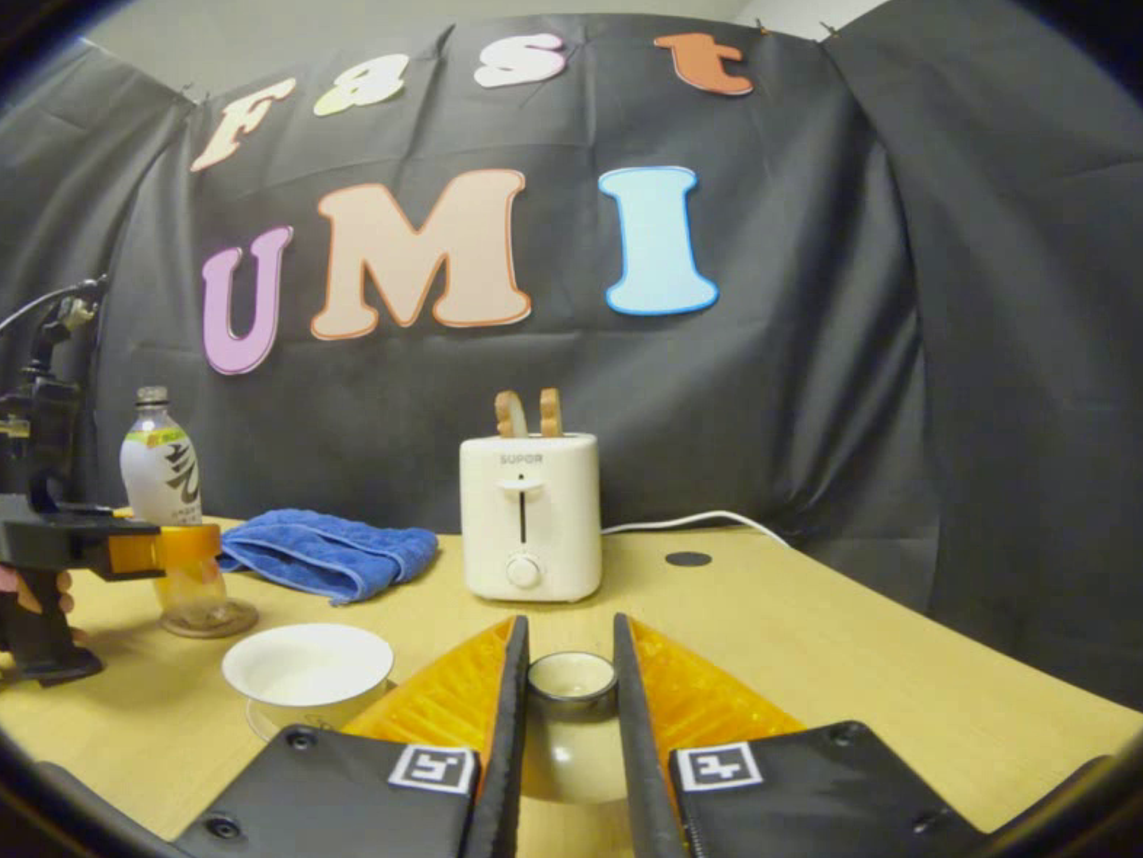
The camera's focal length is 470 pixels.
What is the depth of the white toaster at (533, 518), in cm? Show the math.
Physical size ≈ 13.2 cm
Edge pixels: (461, 521), (600, 516)
Apparent size = √((600 - 461)² + (521 - 516)²) = 139 px
Depth = focal length × physical size / apparent size = 470 × 13.2 / 139 = 44.6 cm
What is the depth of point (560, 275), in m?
0.70
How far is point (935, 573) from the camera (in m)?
0.52
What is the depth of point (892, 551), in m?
0.59
